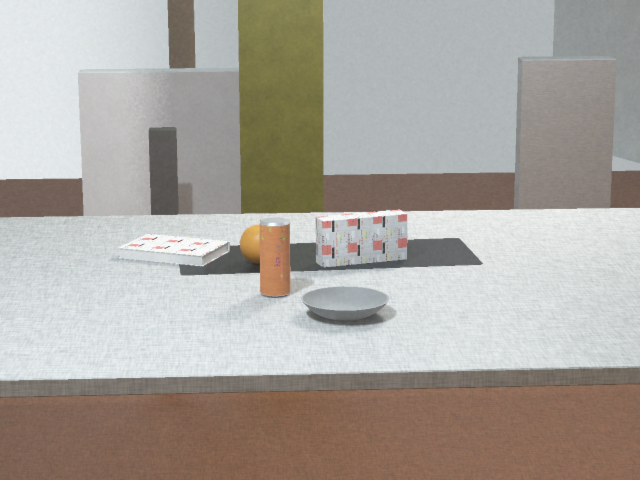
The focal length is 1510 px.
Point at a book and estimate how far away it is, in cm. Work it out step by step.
Position in the image: (174, 250)
Endpoints: (123, 245), (223, 254)
Apparent span = √((223 - 123)² + (254 - 245)²) = 100 px
Physical span ≈ 19.4 cm
Distance = focal length × physical span / apparent span = 1510 × 19.4 / 100 = 292.9 cm
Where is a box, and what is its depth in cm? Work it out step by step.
Position in the image: (361, 238)
Endpoints: (316, 242), (406, 234)
Apparent span = √((406 - 316)² + (242 - 234)²) = 90 px
Physical span ≈ 17.6 cm
Distance = focal length × physical span / apparent span = 1510 × 17.6 / 90 = 295.3 cm
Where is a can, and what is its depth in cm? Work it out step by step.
Position in the image: (274, 257)
Endpoints: (274, 217), (274, 297)
Apparent span = 297 - 217 = 80 px
Physical span ≈ 14.0 cm
Distance = focal length × physical span / apparent span = 1510 × 14.0 / 80 = 264.2 cm
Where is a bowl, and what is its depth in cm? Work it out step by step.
Position in the image: (345, 302)
Endpoints: (304, 303), (386, 303)
Apparent span = 386 - 304 = 82 px
Physical span ≈ 13.8 cm
Distance = focal length × physical span / apparent span = 1510 × 13.8 / 82 = 254.1 cm
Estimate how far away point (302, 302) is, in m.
2.605
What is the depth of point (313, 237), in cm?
306.5
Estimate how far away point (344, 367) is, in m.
2.263
